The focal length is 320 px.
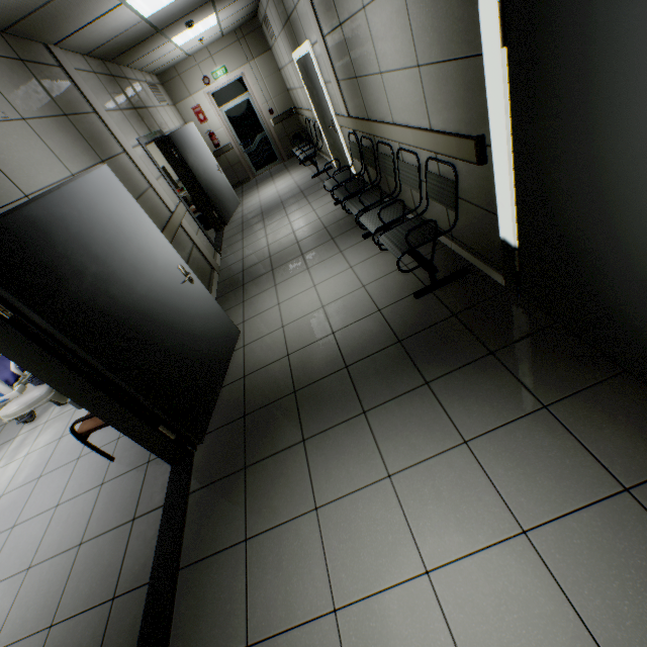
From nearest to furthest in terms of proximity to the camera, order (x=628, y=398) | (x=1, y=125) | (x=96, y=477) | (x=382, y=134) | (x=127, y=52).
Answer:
(x=628, y=398) → (x=1, y=125) → (x=96, y=477) → (x=382, y=134) → (x=127, y=52)

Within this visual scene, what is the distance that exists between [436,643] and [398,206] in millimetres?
3416

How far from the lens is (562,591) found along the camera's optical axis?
135 cm

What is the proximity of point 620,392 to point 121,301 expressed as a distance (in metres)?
3.27

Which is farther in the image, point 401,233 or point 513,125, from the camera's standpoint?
point 401,233

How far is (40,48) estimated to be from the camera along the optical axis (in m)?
3.55

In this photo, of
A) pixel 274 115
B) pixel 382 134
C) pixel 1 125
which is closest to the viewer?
pixel 1 125

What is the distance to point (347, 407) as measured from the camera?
2469 millimetres

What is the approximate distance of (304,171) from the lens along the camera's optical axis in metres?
8.38

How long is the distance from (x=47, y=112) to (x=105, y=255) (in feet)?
6.35

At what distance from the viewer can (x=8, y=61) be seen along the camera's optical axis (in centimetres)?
290

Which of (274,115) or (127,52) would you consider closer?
(127,52)

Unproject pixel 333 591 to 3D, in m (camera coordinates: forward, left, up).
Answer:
(1.67, -0.05, -1.39)

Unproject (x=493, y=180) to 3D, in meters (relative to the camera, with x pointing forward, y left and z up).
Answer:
(2.20, -1.16, 0.97)

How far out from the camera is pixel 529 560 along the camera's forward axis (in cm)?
146

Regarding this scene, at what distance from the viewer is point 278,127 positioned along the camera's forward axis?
387 inches

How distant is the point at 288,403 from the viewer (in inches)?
108

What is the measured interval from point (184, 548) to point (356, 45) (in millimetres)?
4671

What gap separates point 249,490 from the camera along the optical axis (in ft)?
7.55

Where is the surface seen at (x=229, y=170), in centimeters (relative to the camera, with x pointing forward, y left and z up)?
(1020, 295, 483)

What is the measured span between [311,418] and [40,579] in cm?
242

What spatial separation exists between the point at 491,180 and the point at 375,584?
8.30 ft

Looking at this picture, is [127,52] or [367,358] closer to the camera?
[367,358]
